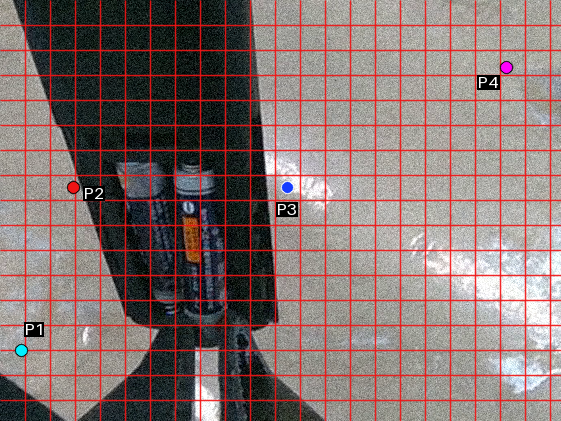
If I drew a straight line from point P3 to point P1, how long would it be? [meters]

About 0.171 metres

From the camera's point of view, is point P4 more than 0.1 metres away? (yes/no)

Yes

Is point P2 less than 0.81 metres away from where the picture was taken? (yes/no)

Yes

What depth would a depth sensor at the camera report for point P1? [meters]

About 0.338 metres

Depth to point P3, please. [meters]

About 0.333 metres

